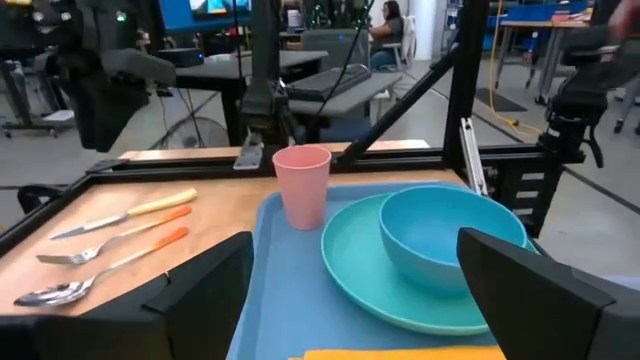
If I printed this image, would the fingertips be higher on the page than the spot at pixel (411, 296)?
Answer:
yes
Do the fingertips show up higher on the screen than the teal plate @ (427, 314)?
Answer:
yes
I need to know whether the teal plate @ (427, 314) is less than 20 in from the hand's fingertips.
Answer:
yes
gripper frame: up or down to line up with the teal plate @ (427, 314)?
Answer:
down
